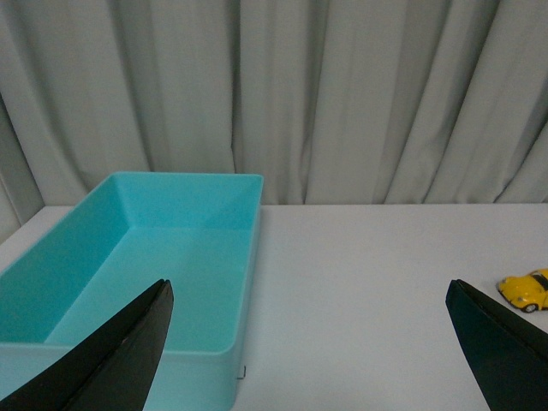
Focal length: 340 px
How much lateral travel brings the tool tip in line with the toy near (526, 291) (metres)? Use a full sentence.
Lining my fingers up with the toy near (526, 291) takes a sideways move of 0.302 metres right.
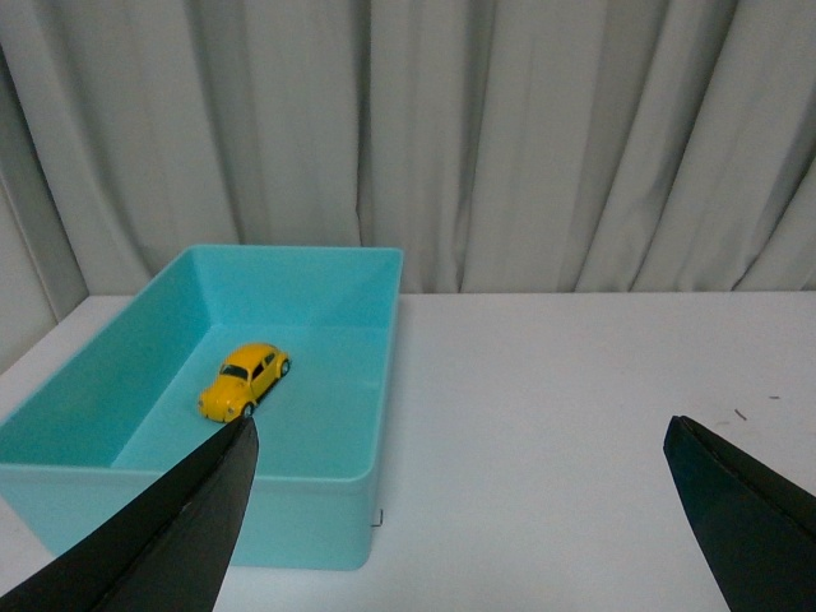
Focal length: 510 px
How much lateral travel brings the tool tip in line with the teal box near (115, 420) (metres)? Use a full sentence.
Lining my fingers up with the teal box near (115, 420) takes a sideways move of 0.255 metres left.
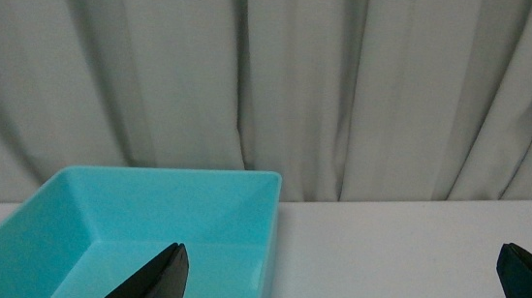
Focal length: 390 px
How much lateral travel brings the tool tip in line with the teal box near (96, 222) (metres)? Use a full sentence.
Lining my fingers up with the teal box near (96, 222) takes a sideways move of 0.255 metres left.
